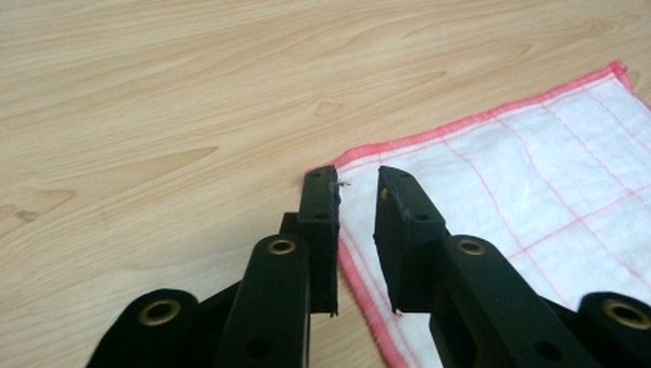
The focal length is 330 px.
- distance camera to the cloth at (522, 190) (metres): 0.196
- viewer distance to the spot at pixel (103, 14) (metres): 0.244
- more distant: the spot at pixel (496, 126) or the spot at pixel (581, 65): spot at pixel (581, 65)
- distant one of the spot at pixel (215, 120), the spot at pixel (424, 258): spot at pixel (215, 120)
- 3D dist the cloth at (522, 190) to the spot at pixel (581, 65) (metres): 0.163
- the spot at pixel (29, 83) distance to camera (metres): 0.200
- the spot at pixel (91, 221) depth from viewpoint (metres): 0.157
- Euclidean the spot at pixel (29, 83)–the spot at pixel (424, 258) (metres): 0.248
